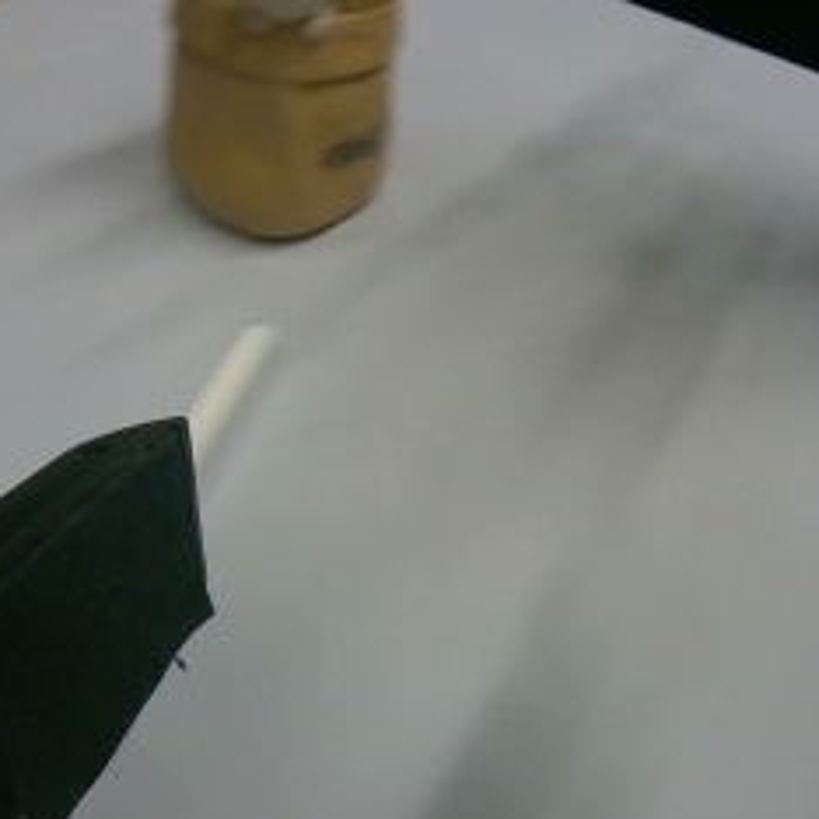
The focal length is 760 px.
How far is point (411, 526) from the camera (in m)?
0.21
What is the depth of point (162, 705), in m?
0.17
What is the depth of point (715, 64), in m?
0.49
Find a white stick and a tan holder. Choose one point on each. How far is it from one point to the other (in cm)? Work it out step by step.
White stick: pixel (250, 351), depth ≈ 22.5 cm
Tan holder: pixel (281, 89), depth ≈ 23.9 cm
Gap across the image ≈ 8.4 cm
Depth gap = 23.9 - 22.5 = 1.4 cm
Straight-line distance = √(gap across the image² + depth gap²) = √(8.4² + 1.4²) = 8.5 cm
